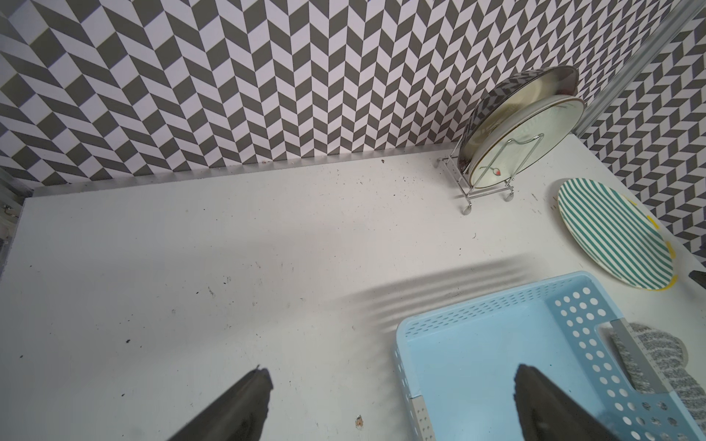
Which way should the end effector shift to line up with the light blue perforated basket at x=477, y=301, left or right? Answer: right
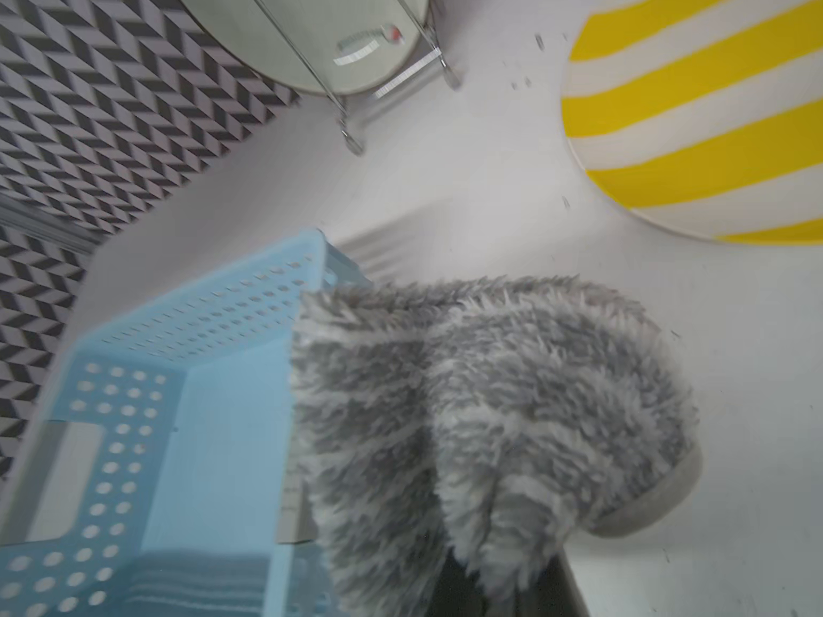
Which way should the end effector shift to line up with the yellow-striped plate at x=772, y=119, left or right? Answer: right
